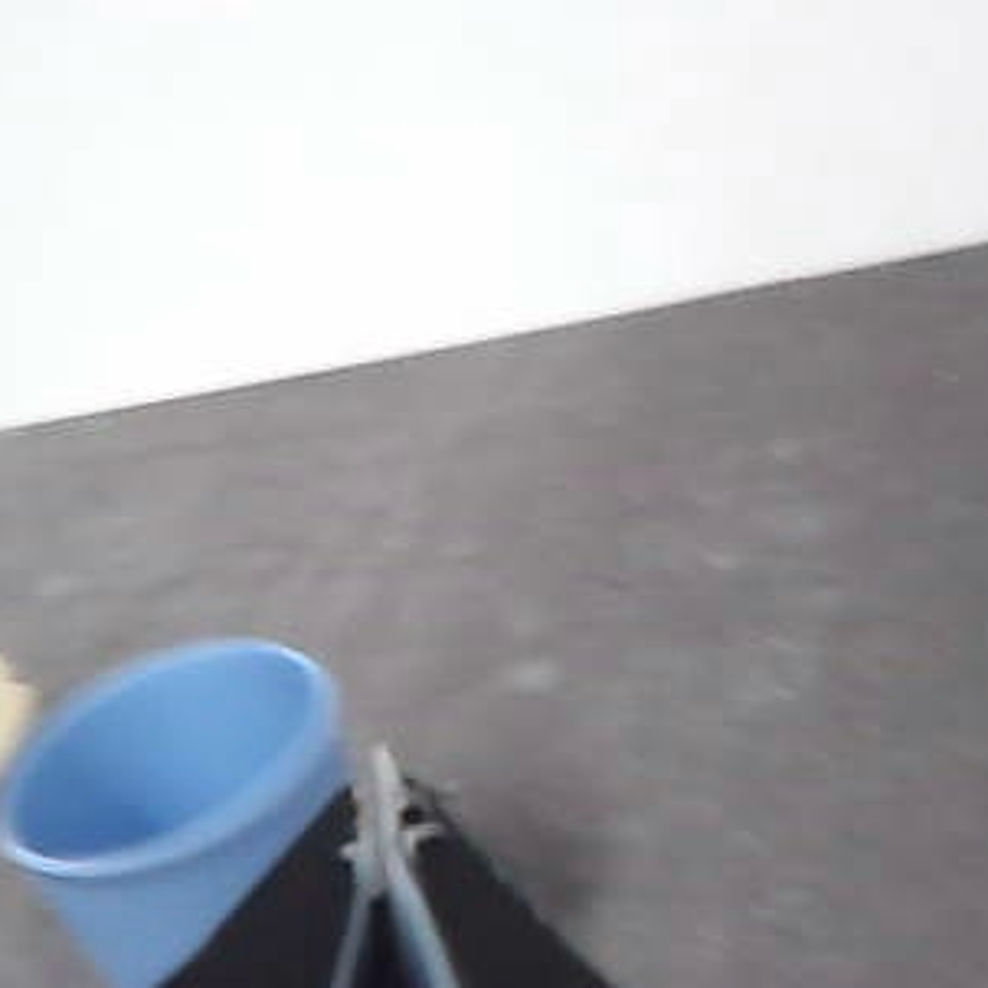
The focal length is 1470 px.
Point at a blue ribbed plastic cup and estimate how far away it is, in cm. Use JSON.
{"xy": [148, 803], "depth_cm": 38.5}
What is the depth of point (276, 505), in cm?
70.4
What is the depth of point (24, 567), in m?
0.735
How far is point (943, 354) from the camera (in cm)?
62.2
